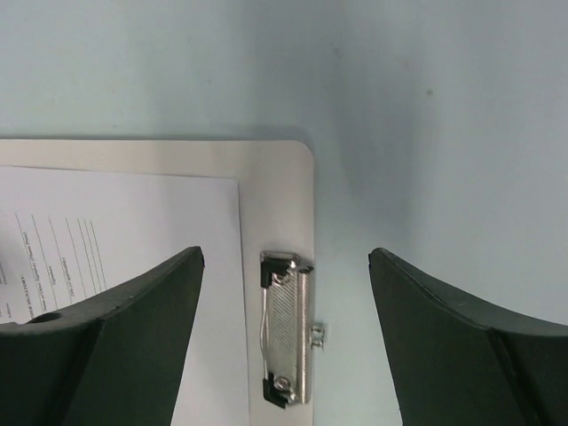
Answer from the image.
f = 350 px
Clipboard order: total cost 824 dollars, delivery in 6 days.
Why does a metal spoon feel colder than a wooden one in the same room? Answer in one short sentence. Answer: Metal conducts heat away from your hand faster than wood does.
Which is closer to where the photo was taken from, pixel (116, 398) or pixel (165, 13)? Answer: Pixel (116, 398)
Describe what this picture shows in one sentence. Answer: Two dark gripper fingers are over a pale surface where a beige clipboard with a metal clip holds white paper with some lines of writing on it.
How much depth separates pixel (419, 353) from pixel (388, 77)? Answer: About 0.055 m
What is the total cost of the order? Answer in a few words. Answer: 824 dollars
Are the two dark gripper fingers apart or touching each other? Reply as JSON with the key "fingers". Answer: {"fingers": "apart"}
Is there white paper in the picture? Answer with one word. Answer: Yes
